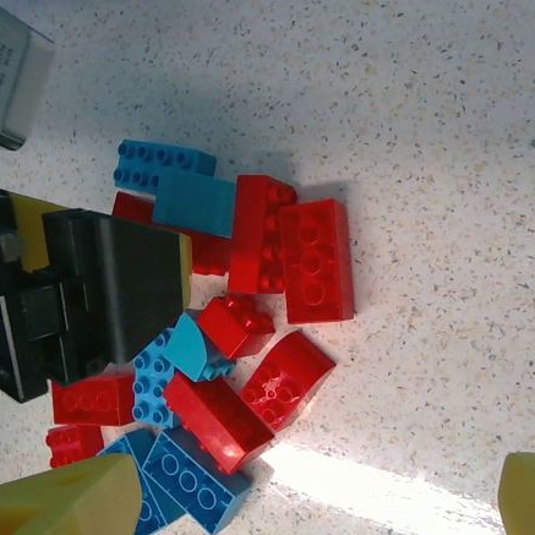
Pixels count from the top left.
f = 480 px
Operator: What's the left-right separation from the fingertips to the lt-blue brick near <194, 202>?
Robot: left: 2.7 inches
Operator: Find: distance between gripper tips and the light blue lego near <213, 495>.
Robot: 8.4 inches
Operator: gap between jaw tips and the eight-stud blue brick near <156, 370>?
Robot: 8.9 inches
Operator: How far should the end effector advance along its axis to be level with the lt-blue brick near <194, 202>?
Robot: 7.6 inches
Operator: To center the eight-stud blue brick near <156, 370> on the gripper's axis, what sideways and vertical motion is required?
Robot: left: 3.9 inches, down: 3.9 inches
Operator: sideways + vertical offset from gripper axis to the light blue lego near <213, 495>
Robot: left: 2.4 inches, down: 6.2 inches
